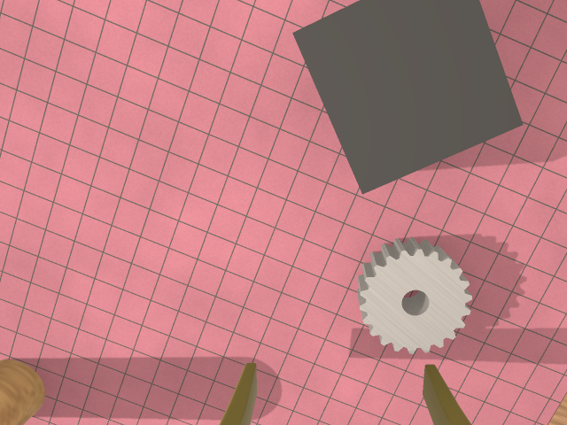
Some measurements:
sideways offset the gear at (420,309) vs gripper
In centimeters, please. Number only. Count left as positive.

-3

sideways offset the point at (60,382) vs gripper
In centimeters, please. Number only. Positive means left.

+12

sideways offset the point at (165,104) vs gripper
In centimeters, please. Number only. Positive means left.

+7

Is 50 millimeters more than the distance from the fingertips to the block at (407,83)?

No.

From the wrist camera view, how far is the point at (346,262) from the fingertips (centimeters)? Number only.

5

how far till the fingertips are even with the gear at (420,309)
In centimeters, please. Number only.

1

